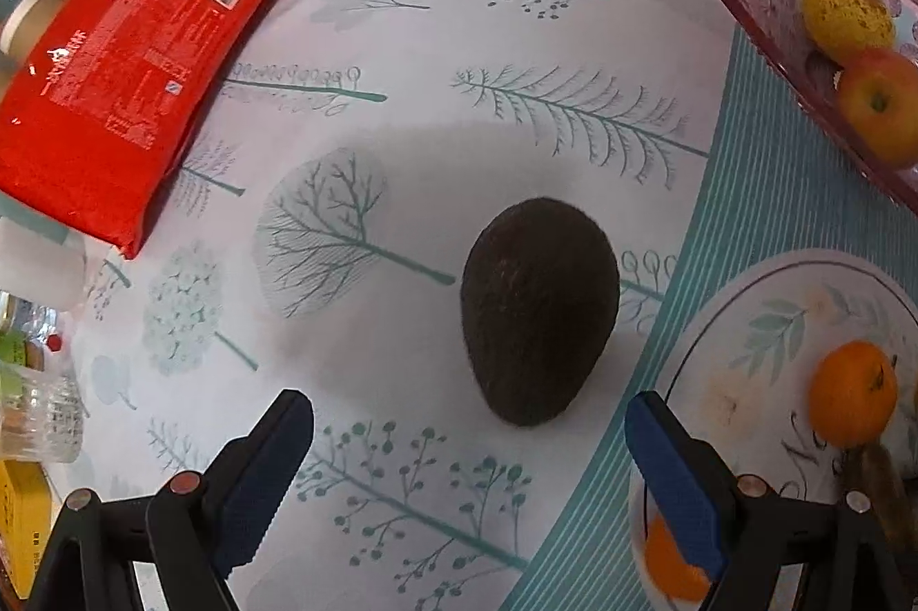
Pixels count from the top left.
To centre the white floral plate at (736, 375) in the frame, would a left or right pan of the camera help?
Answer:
right
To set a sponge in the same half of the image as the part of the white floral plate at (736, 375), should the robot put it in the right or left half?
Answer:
right
